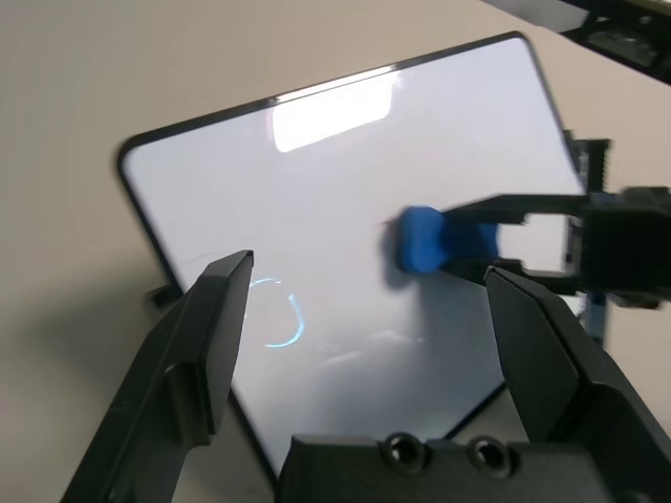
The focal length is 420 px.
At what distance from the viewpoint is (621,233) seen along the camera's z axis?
7.42 inches

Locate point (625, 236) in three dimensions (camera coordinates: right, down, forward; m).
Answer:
(0.132, -0.008, 0.188)

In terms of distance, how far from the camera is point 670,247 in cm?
18.1

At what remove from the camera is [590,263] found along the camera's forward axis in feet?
0.647

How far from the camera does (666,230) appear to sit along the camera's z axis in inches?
7.09

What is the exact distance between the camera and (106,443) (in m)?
0.062

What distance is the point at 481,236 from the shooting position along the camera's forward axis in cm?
26.6

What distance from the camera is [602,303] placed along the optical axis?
20.7cm

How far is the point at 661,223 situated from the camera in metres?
0.181
